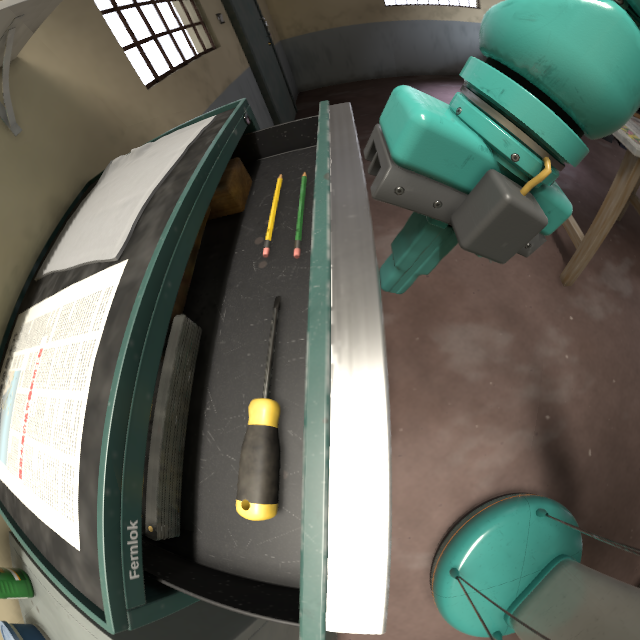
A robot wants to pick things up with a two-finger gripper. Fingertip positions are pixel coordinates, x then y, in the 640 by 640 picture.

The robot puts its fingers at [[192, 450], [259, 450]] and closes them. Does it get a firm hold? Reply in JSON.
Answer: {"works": false, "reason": "finger_hits_object"}

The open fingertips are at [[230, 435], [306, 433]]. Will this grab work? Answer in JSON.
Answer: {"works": true}

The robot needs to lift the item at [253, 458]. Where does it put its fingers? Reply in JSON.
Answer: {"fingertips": [[232, 491], [296, 428]]}

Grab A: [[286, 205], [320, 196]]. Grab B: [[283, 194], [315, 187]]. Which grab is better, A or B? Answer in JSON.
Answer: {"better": "A", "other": "slips"}

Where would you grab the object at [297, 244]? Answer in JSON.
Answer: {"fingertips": [[288, 218], [315, 213]]}

